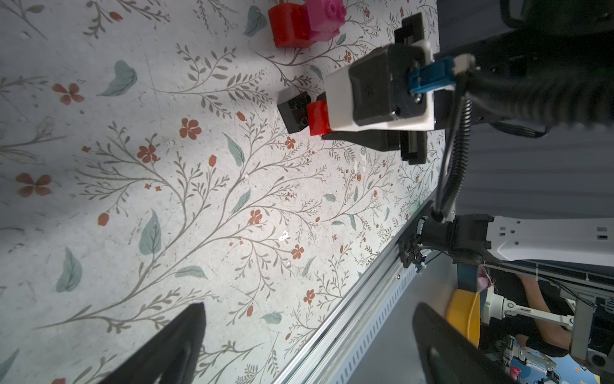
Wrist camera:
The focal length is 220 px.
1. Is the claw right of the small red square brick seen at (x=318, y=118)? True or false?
false
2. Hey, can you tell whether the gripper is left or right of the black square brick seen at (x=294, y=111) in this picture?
right
